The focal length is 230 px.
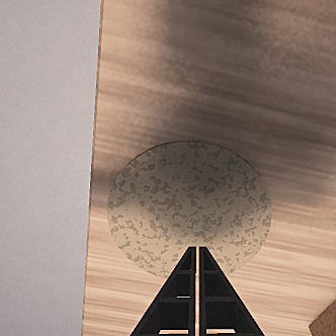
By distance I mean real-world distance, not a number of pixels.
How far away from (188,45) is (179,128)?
0.116ft

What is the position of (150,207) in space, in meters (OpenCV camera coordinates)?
(-0.008, 0.020, 0.125)

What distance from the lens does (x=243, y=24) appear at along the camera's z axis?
0.300 ft

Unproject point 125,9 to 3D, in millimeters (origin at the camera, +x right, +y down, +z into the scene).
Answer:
(-16, -63, 97)

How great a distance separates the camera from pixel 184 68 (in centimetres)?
10.1

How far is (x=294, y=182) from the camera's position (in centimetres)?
11.3

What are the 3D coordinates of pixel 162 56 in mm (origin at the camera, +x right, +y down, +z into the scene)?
(-1, -48, 101)

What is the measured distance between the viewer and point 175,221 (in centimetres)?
12.6

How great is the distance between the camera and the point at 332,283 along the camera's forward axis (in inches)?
5.26

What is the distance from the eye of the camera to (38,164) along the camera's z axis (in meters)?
1.081

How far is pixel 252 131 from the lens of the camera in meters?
0.106

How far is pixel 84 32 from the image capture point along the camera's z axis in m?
0.860

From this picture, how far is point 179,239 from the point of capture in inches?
5.12
